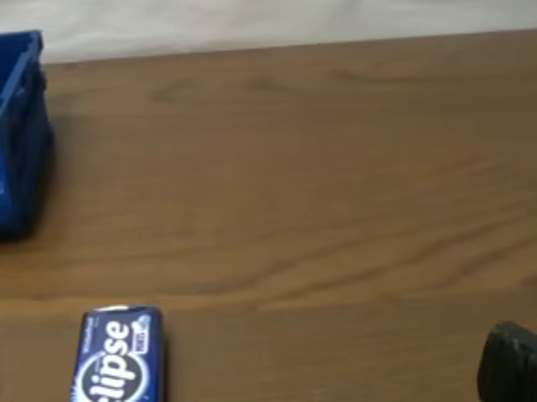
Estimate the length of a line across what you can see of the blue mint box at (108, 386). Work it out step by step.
True size ≈ 3.9 cm
Edges: (72, 386), (163, 386)
Size in pixels = 163 − 72 = 91 px
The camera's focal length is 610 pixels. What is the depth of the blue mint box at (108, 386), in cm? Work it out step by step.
Depth = focal length × true size / size in pixels = 610 × 3.9 / 91 = 26.1 cm
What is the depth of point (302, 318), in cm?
31.6
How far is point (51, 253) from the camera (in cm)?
37.3
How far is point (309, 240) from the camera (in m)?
0.370
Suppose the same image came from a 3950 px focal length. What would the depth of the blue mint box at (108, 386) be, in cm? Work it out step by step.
Depth = focal length × true size / size in pixels = 3950 × 3.9 / 91 = 169.3 cm
